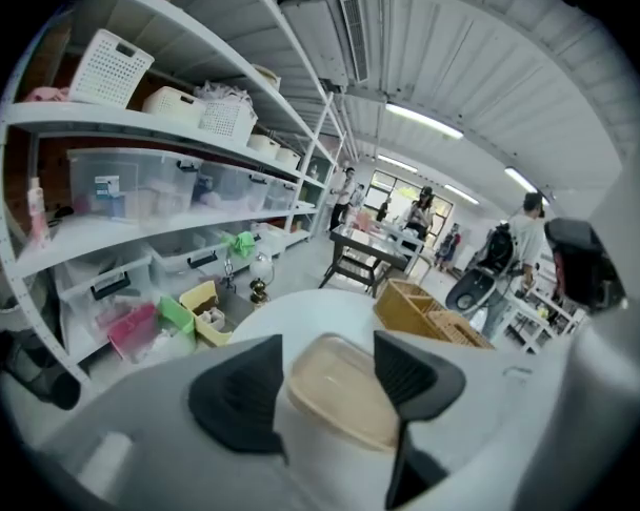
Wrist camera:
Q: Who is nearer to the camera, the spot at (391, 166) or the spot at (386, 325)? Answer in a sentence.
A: The spot at (386, 325) is closest.
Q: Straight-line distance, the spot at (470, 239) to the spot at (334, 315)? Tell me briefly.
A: Roughly 668 cm.
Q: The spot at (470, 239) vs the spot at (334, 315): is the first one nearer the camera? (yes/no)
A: no
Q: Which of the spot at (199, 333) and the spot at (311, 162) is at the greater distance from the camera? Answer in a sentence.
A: The spot at (311, 162) is further away.
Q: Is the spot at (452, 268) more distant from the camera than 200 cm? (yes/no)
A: yes
